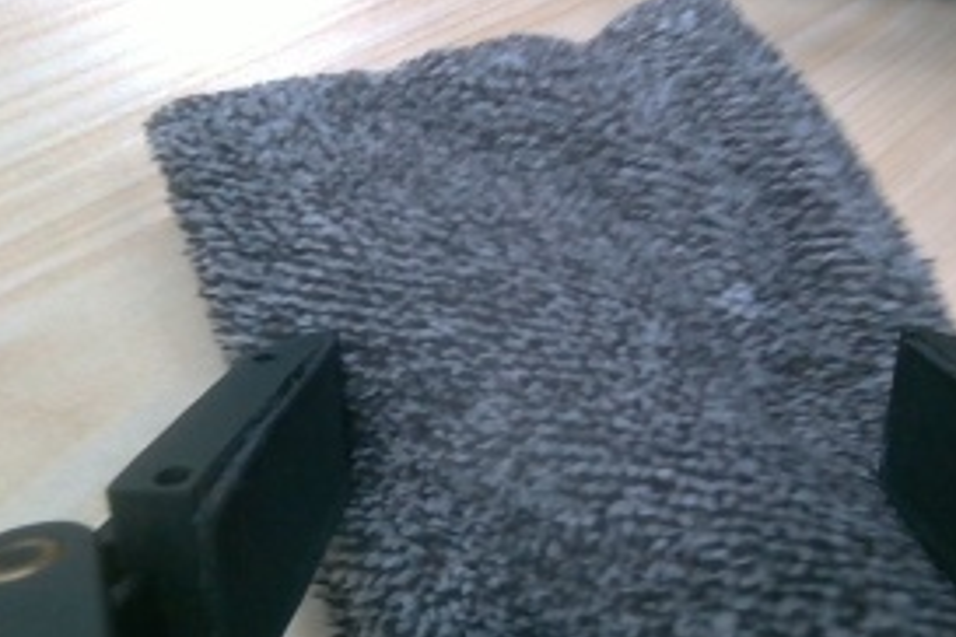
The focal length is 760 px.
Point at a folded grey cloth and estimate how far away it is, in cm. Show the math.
Location: (572, 383)
Edge pixels: (343, 537), (946, 309)
Size in pixels = √((946 - 343)² + (537 - 309)²) = 645 px
Physical size ≈ 9.1 cm
Depth = focal length · physical size / size in pixels = 760 · 9.1 / 645 = 10.7 cm
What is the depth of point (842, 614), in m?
0.086
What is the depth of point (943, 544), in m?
0.082
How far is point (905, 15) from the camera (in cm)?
17.9
